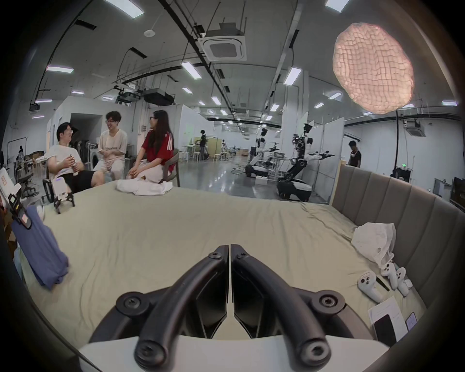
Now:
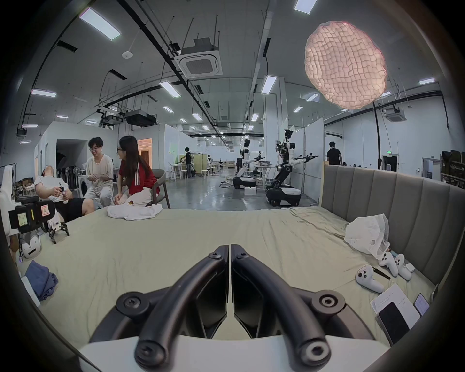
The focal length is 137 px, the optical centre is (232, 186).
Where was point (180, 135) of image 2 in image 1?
[197, 118]
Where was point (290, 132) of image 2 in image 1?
[310, 127]
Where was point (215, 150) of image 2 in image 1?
[231, 136]
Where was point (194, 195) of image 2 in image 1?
[205, 178]
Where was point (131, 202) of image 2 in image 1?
[144, 177]
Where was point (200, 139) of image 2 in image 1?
[217, 123]
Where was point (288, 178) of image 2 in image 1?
[301, 173]
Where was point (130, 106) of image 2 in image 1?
[148, 85]
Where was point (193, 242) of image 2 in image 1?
[201, 223]
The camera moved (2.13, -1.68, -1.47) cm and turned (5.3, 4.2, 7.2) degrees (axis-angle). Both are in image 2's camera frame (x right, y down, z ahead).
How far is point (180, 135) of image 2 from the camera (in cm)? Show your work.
In image 1: (197, 118)
Lens distortion: too large to triangulate
Depth ≈ 692.0 cm
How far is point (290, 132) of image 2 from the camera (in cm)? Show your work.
In image 1: (310, 127)
Lens distortion: too large to triangulate
Depth ≈ 245.4 cm
